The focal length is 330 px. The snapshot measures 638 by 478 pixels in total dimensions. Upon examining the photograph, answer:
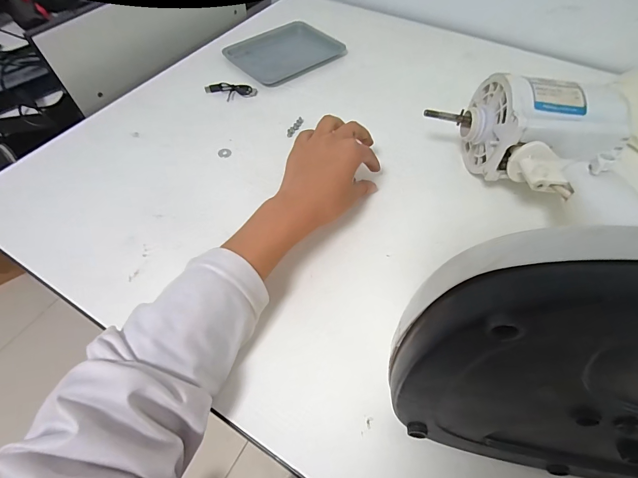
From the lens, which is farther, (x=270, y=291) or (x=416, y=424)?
(x=270, y=291)

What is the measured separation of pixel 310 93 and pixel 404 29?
256mm

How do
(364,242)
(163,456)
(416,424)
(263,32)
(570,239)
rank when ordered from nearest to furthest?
1. (570,239)
2. (163,456)
3. (416,424)
4. (364,242)
5. (263,32)

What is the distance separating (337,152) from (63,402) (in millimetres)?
257

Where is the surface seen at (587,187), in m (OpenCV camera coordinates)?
(0.227, -0.044, 0.276)

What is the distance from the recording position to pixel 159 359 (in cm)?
20.5

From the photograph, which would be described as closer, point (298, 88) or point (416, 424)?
point (416, 424)

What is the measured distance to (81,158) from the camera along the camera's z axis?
38.8cm

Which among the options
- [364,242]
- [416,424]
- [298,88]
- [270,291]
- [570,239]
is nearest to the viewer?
[570,239]

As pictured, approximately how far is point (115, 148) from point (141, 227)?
13.7 centimetres

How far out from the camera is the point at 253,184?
385mm

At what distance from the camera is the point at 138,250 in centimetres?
32.7

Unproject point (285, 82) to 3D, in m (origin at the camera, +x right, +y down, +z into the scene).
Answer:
(-0.052, -0.240, 0.499)

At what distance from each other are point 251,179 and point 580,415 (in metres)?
0.347

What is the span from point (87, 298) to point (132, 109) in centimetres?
28.4

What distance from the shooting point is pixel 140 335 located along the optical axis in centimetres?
20.9

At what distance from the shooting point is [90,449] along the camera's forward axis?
0.552 feet

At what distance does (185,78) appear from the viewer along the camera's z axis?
19.24 inches

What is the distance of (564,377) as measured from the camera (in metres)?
0.144

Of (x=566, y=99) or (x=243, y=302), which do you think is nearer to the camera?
(x=243, y=302)

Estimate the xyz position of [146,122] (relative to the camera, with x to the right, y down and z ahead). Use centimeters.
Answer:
(-23.2, -15.7, 44.0)

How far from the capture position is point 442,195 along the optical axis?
37.9 centimetres

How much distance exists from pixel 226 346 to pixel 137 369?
61 mm
